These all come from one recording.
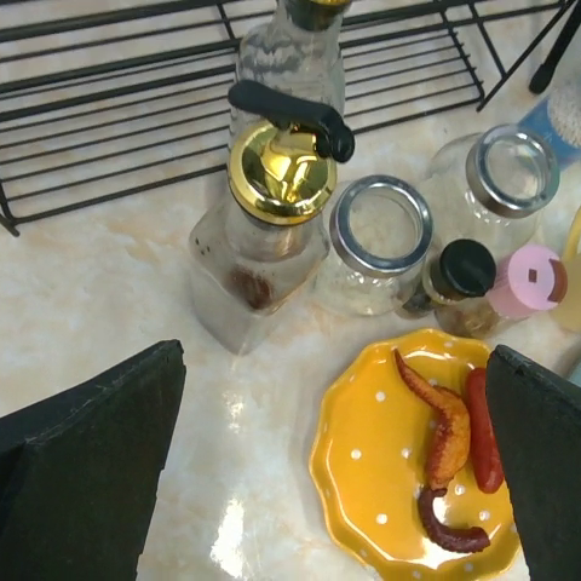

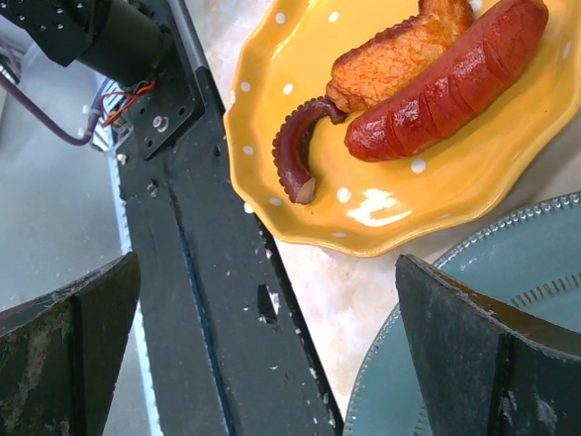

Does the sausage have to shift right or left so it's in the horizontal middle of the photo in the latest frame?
left
